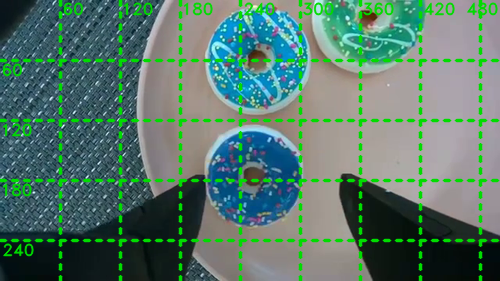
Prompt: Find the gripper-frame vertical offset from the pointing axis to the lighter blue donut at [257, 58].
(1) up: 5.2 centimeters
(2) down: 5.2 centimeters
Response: (1) up: 5.2 centimeters

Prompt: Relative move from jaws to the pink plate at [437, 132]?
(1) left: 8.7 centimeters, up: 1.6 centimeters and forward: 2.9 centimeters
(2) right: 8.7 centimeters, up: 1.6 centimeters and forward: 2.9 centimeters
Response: (2) right: 8.7 centimeters, up: 1.6 centimeters and forward: 2.9 centimeters

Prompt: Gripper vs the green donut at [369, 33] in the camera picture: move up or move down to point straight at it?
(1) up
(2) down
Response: (1) up

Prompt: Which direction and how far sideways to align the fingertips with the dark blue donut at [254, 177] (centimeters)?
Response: Left: 0.9 centimeters

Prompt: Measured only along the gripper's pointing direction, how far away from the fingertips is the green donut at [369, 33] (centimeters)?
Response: 2.5 centimeters

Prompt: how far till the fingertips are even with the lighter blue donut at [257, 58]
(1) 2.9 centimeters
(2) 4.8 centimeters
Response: (1) 2.9 centimeters

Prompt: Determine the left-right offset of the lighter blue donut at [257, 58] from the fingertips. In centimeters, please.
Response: Left: 0.8 centimeters

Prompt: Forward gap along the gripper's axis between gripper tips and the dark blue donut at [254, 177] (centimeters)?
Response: 0.9 centimeters

